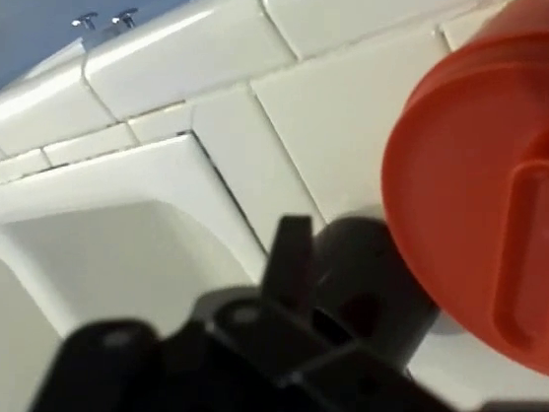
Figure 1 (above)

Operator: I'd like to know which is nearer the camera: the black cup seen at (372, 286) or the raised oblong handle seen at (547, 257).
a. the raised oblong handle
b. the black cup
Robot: a
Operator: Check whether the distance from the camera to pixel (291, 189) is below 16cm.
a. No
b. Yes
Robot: a
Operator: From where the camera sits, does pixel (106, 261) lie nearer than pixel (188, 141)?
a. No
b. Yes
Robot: a
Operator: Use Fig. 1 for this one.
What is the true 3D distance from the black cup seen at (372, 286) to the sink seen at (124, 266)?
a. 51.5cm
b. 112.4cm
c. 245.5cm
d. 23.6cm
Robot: a
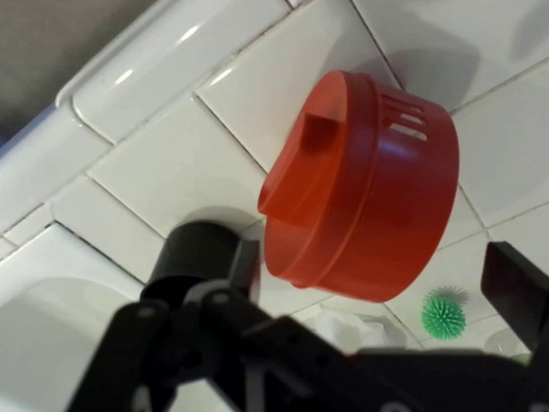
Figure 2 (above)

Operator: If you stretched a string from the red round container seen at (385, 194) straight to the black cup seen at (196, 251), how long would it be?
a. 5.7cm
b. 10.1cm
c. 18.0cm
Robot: c
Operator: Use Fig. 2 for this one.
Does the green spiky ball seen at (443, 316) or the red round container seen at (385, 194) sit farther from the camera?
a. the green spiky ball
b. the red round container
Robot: a
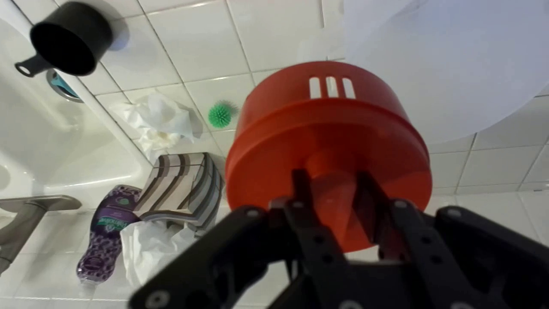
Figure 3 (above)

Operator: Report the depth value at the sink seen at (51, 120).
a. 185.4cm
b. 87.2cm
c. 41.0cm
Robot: b
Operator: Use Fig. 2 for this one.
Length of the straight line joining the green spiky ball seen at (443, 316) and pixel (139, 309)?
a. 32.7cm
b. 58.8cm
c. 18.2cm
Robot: a
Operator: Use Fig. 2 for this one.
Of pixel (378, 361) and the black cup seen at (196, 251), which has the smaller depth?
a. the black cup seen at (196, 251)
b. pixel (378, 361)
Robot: b
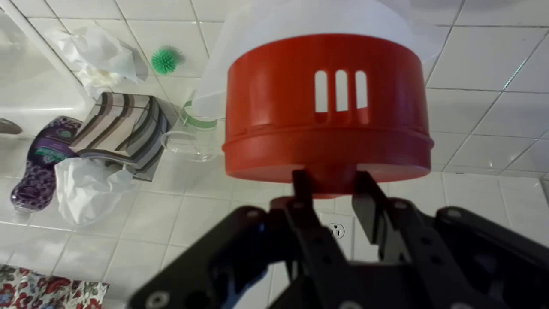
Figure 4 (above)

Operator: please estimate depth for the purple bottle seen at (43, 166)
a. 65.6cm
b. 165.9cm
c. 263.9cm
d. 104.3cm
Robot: a
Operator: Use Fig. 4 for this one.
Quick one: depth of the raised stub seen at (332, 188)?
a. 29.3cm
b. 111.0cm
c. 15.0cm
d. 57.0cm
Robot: c
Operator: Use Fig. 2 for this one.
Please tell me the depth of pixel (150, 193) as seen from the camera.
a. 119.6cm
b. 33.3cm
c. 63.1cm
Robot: b
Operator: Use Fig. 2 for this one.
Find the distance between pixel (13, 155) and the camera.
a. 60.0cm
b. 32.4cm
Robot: b
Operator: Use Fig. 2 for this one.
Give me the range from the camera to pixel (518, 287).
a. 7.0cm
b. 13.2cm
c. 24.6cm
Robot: b
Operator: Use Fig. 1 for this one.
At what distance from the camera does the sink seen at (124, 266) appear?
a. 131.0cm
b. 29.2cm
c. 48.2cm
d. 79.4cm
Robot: d
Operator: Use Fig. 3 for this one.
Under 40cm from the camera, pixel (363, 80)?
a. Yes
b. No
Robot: a
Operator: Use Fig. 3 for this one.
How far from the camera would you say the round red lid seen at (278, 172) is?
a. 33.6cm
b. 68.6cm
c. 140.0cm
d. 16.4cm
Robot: d
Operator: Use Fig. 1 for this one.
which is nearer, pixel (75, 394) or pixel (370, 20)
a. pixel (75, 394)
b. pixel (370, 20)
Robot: a
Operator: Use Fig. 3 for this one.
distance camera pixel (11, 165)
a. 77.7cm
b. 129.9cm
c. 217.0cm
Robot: a
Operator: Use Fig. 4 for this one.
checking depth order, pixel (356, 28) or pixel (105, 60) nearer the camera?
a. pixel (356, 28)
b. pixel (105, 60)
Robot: a
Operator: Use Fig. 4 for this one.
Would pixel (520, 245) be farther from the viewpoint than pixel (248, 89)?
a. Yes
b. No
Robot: b
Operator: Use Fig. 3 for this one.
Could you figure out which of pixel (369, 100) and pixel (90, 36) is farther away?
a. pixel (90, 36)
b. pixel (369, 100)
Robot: a
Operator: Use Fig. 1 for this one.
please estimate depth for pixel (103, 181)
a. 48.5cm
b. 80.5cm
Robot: a
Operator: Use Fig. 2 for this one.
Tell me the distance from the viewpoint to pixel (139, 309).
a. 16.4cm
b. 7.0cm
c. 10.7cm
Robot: c
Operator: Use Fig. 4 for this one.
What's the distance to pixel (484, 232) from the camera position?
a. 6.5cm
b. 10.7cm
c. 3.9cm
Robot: b
